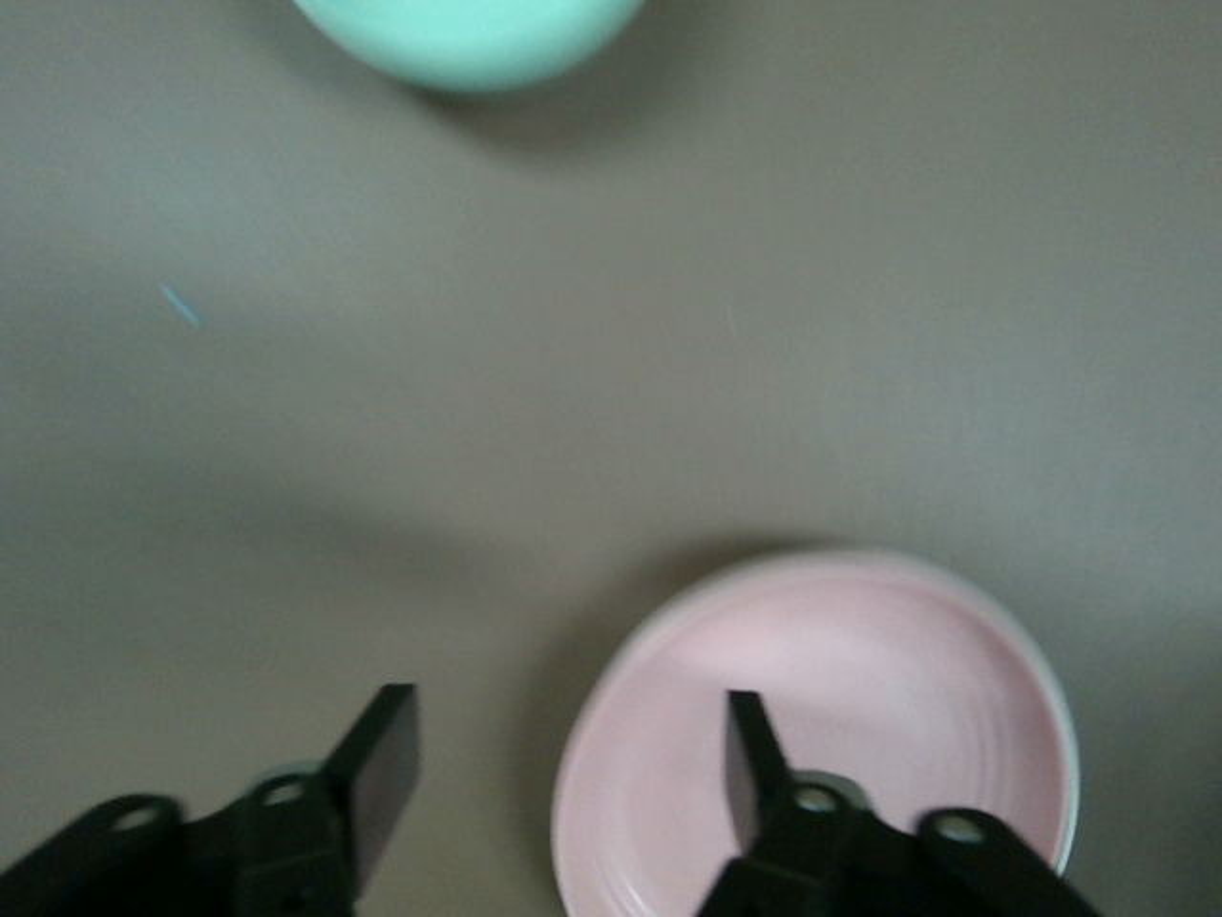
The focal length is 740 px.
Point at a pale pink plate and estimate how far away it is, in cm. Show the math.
Location: (898, 679)
Opposite edges: (564, 757), (1060, 694)
Apparent size = sqrt((1060 - 564)**2 + (757 - 694)**2) = 500 px
Physical size ~ 17.9 cm
Distance from the camera = focal length * physical size / apparent size = 740 * 17.9 / 500 = 26.5 cm
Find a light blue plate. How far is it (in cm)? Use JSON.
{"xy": [461, 46], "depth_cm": 24.7}
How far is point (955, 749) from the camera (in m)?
0.282
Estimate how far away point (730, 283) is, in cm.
27.8
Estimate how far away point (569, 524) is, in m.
0.287
